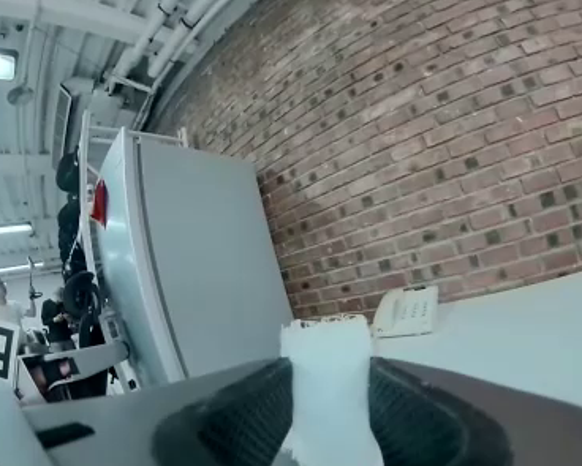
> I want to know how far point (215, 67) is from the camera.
Approx. 1328 mm
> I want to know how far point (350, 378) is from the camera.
Approx. 99 mm
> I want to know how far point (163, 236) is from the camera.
Approx. 656 mm
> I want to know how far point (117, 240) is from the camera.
Approx. 660 mm
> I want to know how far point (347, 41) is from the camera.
Approx. 788 mm
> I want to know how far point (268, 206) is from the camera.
Approx. 1091 mm
